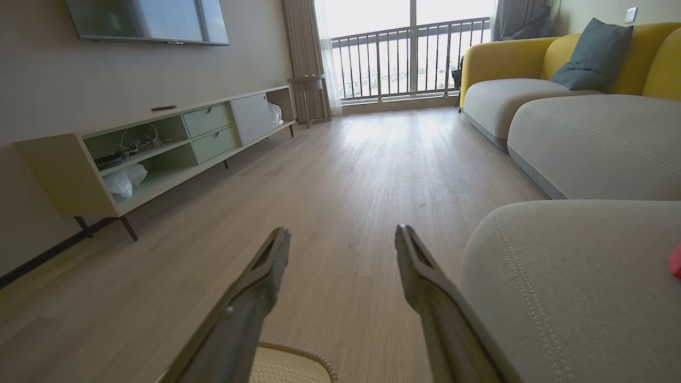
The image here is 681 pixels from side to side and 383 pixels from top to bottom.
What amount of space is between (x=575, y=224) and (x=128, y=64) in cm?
200.1

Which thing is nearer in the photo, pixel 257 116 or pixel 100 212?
pixel 100 212

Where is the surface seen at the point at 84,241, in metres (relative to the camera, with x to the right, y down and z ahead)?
(-1.263, 0.254, 1.262)

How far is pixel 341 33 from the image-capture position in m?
3.212

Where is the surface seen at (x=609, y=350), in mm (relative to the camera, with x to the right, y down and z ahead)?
(228, 135, 209)

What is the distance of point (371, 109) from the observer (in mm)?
3341

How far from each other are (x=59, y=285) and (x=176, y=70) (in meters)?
1.386

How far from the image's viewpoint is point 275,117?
2.247m

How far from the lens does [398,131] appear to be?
2321mm

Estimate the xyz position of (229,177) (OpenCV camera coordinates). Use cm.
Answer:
(-76.0, -9.0, 181.0)

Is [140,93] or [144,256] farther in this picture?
[140,93]

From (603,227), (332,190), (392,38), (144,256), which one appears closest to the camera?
(603,227)

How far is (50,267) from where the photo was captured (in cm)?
109.8

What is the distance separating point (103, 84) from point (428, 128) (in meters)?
2.190

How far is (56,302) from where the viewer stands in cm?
88.8

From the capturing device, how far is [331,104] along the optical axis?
3195mm

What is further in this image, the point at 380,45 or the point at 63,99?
the point at 380,45

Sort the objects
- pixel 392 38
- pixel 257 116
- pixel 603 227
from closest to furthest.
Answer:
1. pixel 603 227
2. pixel 257 116
3. pixel 392 38

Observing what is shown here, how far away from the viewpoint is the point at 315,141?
2375mm

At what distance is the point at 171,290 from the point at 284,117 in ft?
6.251

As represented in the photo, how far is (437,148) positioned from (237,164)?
1498 mm

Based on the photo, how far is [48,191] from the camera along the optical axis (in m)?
1.120

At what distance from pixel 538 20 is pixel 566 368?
10.371ft
